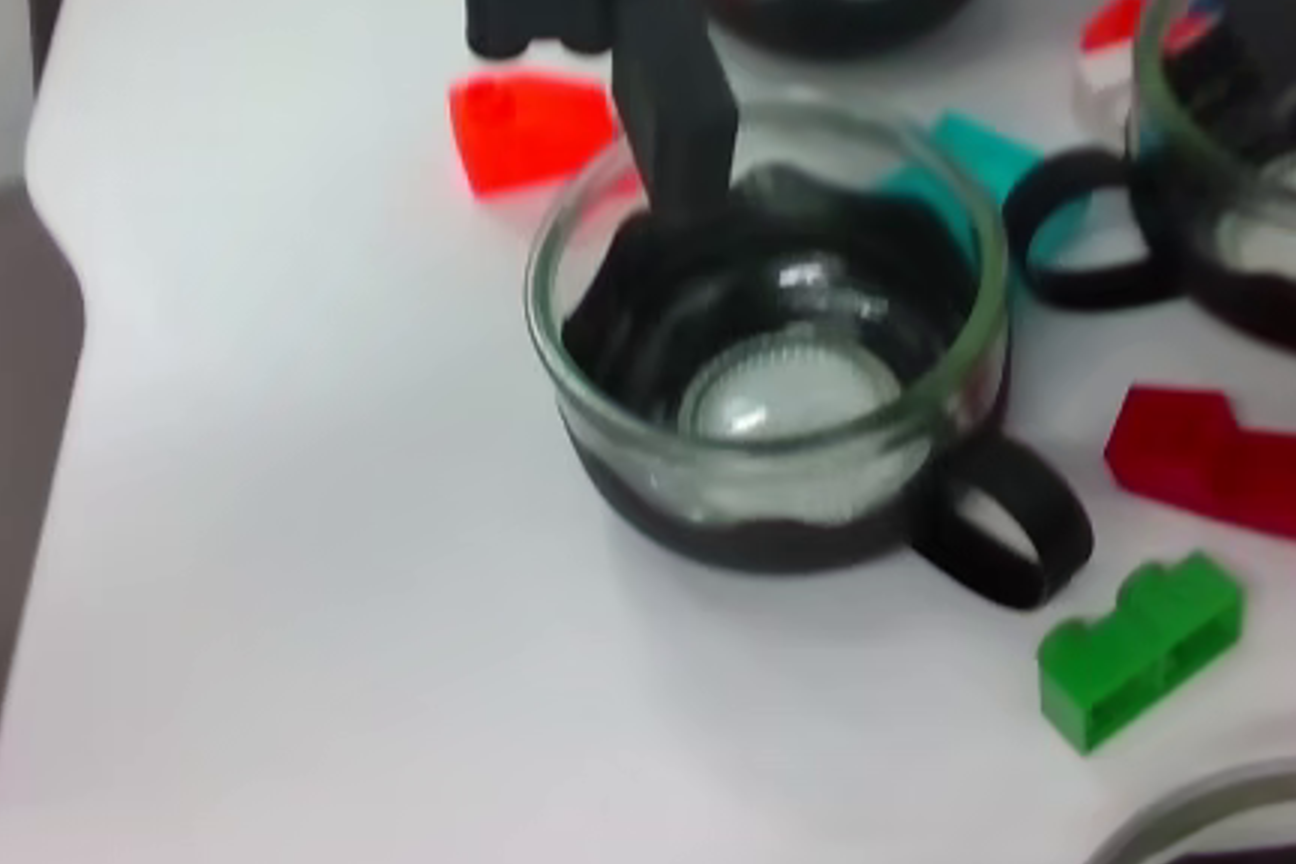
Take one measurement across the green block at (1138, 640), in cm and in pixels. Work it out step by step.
Actual size ≈ 3.4 cm
Endpoints: (1045, 710), (1228, 574)
Size in the image = √((1228 - 1045)² + (710 - 574)²) = 228 px
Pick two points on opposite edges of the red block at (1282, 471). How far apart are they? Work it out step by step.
Actual size ≈ 1.6 cm
Endpoints: (1267, 532), (1291, 436)
Size in the image = √((1291 - 1267)² + (532 - 436)²) = 99 px
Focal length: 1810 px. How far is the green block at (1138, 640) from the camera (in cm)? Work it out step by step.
Depth = focal length × actual size / size in the image = 1810 × 3.4 / 228 = 27.0 cm
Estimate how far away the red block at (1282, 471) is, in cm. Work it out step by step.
Depth = focal length × actual size / size in the image = 1810 × 1.6 / 99 = 29.3 cm
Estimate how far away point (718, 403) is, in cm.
32.6
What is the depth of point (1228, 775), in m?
0.26
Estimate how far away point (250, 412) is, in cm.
34.9
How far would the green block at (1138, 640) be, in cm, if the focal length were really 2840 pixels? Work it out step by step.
Depth = focal length × actual size / size in the image = 2840 × 3.4 / 228 = 42.4 cm
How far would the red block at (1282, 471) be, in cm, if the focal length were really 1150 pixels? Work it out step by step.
Depth = focal length × actual size / size in the image = 1150 × 1.6 / 99 = 18.6 cm
